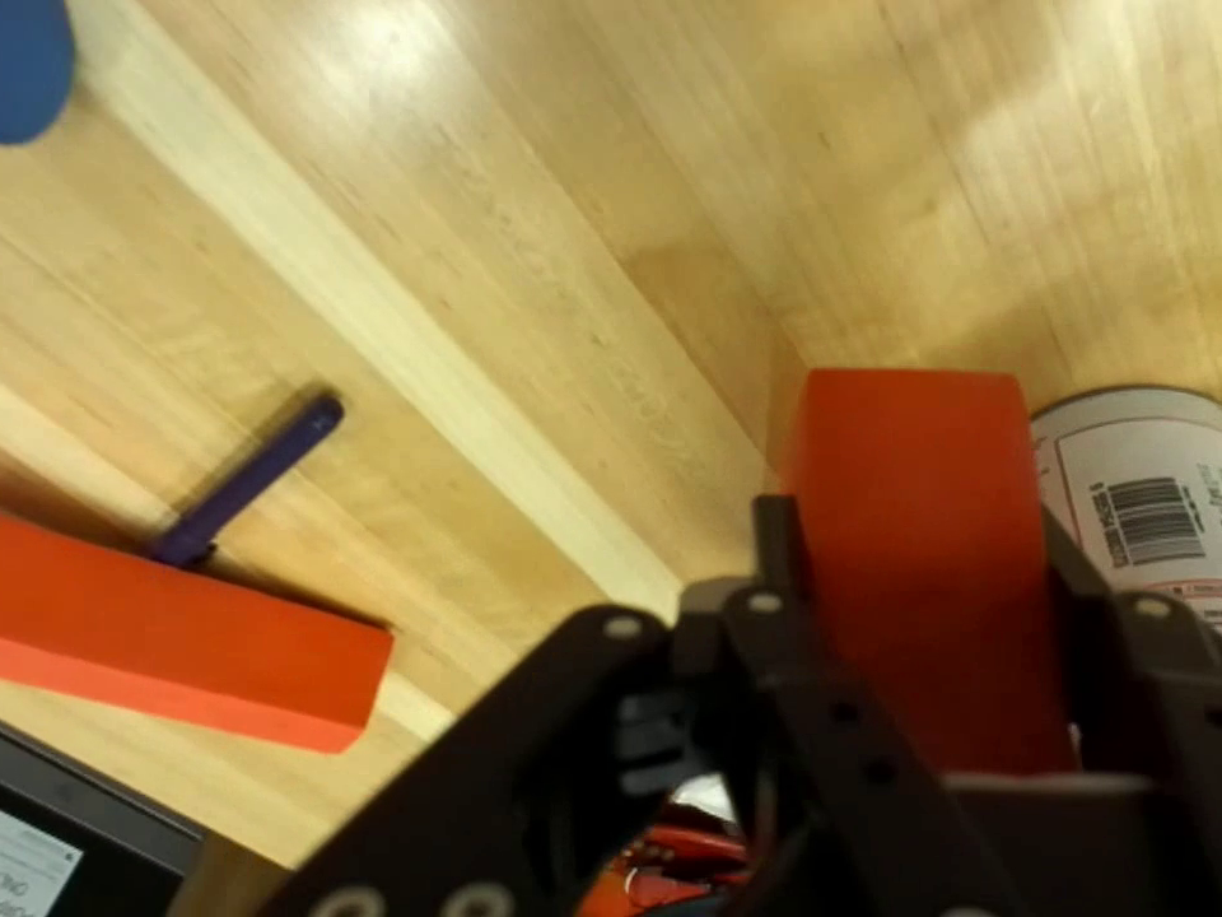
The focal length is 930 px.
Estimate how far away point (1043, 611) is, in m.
0.14
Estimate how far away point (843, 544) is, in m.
0.14
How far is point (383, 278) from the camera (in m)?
0.23
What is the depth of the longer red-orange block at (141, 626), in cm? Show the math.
True size ≈ 4.6 cm
Endpoints: (119, 706), (159, 564)
Apparent size = √((159 - 119)² + (706 - 564)²) = 148 px
Depth = focal length · true size / apparent size = 930 · 4.6 / 148 = 28.9 cm
